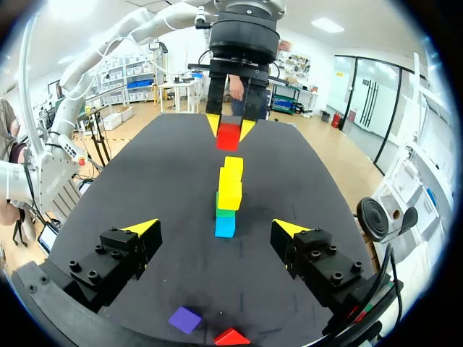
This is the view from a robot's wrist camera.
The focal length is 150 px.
- width of the red cube at column 228, row 133 in scene: 32 millimetres.
- width of the yellow cube at column 230, row 191 in scene: 31 millimetres.
